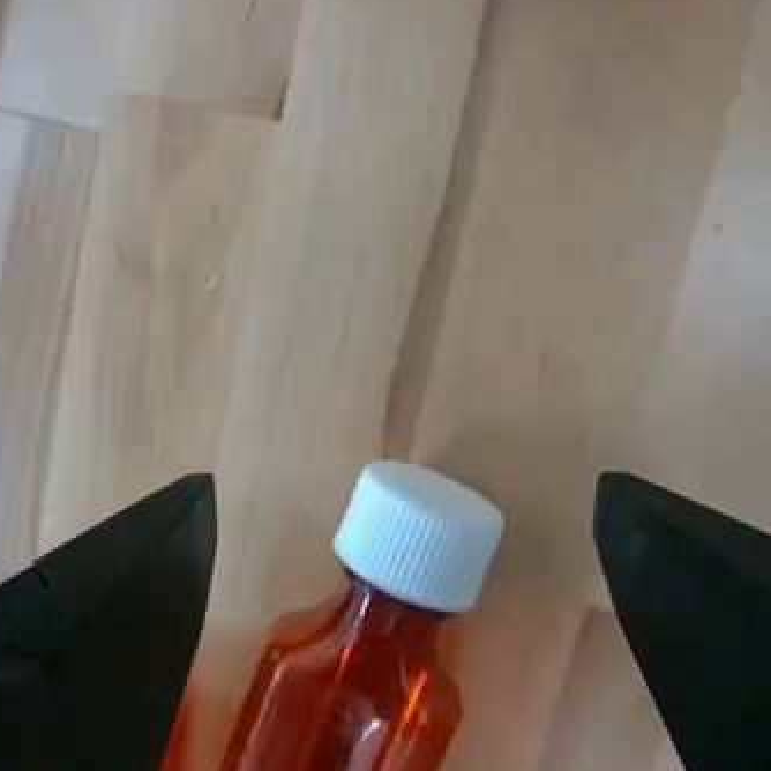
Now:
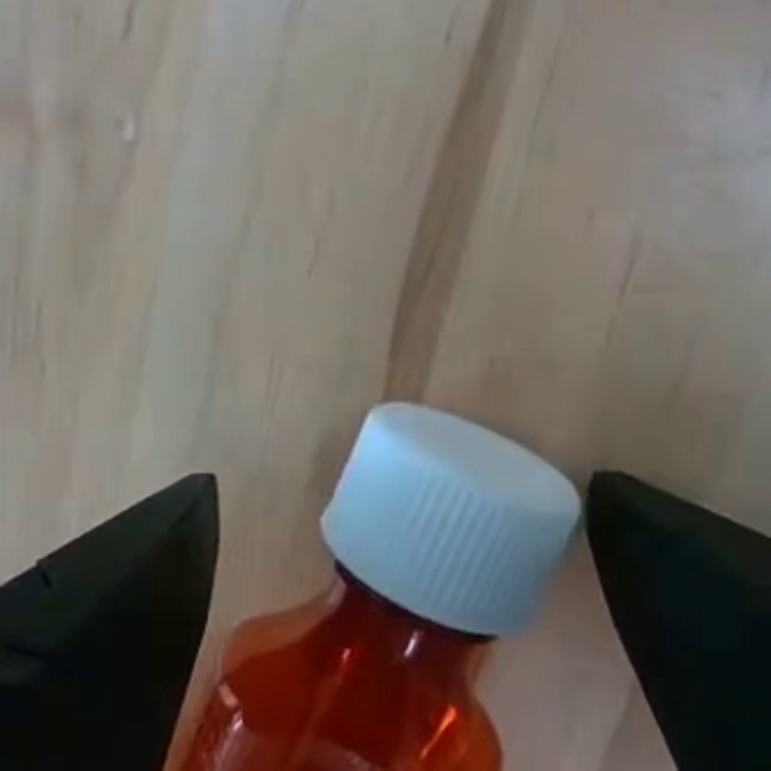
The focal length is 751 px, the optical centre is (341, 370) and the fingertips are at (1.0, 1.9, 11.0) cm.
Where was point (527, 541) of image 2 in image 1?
[468, 548]
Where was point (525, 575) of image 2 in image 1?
[470, 570]
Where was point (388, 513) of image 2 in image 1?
[376, 531]
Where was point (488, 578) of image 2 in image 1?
[443, 572]
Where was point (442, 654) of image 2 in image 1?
[418, 628]
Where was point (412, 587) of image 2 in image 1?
[394, 580]
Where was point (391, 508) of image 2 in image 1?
[378, 528]
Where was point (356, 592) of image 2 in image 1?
[357, 585]
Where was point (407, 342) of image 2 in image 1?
[395, 424]
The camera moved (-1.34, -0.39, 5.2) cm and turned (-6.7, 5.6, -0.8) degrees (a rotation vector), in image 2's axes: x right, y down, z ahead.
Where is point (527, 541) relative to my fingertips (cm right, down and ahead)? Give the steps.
Same point in image 1: (468, 548)
Lens distortion: small
With the camera's turn undone = (468, 548) rotated by (6.7, -5.6, 0.8) degrees = (390, 457)
Disparity in x = 390 − 527 = -137 px
Pixels from centre = 390 − 341 = 49 px
Depth = (focal length × move right − pixels from centre × move ahead) ÷ disparity = (751 × (-1.34) − 49 × 5.2) ÷ (-137) = (-1006.34 − 254.8) ÷ (-137) = -1261.14 ÷ (-137) = 9.2 cm
Right of the camera = (x − centre x) × depth ÷ focal length = (527 − 341) × 9.2 ÷ 751 = 2.3 cm
Down from the camera = (y − centre y) × depth ÷ focal length = (541 − 370) × 9.2 ÷ 751 = 2.1 cm
Offset = (right, down, depth) − fingertips = (2.3, 2.1, 9.2) − (1.0, 1.9, 11.0) = (1.3, 0.2, -1.8) cm
Would the fingertips close on that exact spot? yes
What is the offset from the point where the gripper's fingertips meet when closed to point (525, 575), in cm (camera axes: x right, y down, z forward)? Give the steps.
Same point in image 1: (470, 570)
Lens distortion: small
With the camera's turn undone = (470, 570) rotated by (6.7, -5.6, 0.8) degrees = (391, 478)
Disparity in x = 391 − 525 = -134 px
Pixels from centre = 391 − 341 = 50 px
Depth = (focal length × move right − pixels from centre × move ahead) ÷ disparity = (751 × (-1.34) − 50 × 5.2) ÷ (-134) = (-1006.34 − 260) ÷ (-134) = -1266.34 ÷ (-134) = 9.5 cm
Right of the camera = (x − centre x) × depth ÷ focal length = (525 − 341) × 9.5 ÷ 751 = 2.3 cm
Down from the camera = (y − centre y) × depth ÷ focal length = (575 − 370) × 9.5 ÷ 751 = 2.6 cm
Offset = (right, down, depth) − fingertips = (2.3, 2.6, 9.5) − (1.0, 1.9, 11.0) = (1.3, 0.7, -1.5) cm
Would the fingertips close on that exact spot? yes
